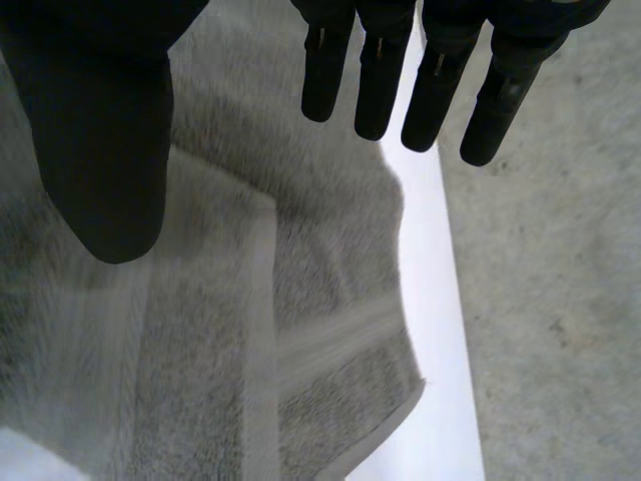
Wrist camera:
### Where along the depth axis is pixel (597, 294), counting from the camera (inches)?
16.9

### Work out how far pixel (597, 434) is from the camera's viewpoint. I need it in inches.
16.8

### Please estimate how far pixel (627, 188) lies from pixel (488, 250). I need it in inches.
6.1

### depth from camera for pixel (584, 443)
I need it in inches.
17.1

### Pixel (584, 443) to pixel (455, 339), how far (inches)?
6.8

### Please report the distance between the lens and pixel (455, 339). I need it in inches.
18.7

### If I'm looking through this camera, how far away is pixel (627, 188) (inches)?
16.3

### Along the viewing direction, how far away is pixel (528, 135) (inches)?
18.5

